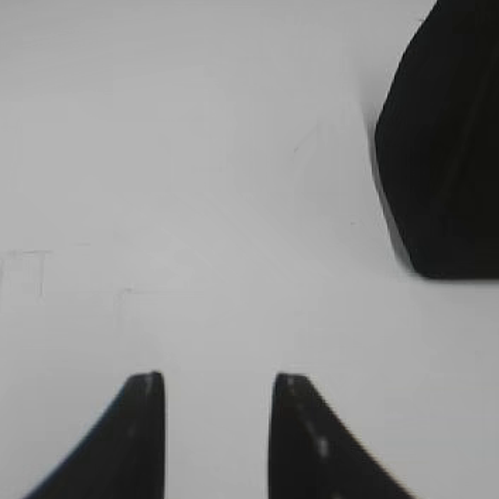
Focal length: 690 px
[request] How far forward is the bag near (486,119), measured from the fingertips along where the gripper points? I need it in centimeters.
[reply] ~30 cm.
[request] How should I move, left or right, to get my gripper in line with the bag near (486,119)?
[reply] Right.
